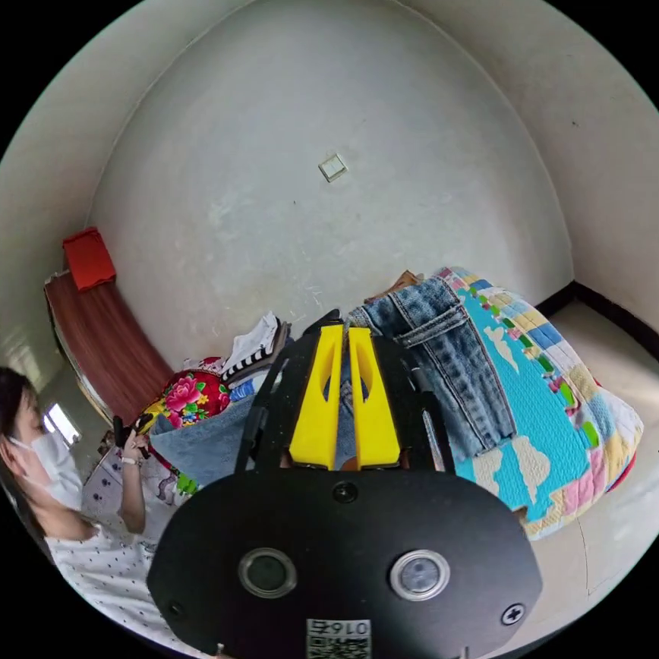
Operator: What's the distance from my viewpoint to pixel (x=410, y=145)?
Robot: 75.4 centimeters
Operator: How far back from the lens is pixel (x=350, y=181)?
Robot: 88.1 centimeters
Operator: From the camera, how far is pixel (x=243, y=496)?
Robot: 4.3 centimeters
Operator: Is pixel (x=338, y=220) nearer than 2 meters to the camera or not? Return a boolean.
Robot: true
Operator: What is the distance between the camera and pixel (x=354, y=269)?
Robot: 106.9 centimeters
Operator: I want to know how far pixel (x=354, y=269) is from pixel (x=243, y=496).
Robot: 109.3 centimeters
